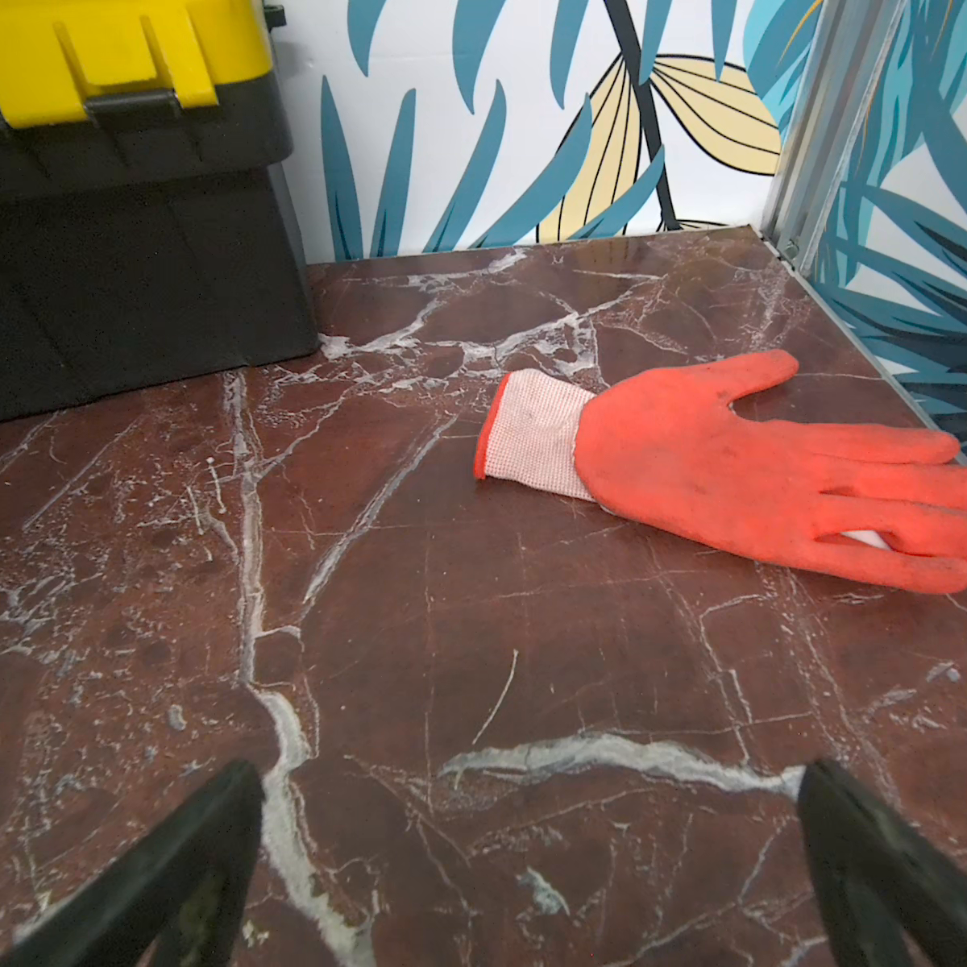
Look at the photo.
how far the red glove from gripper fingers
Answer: The separation between the fingertips and the red glove measures 18.4 cm.
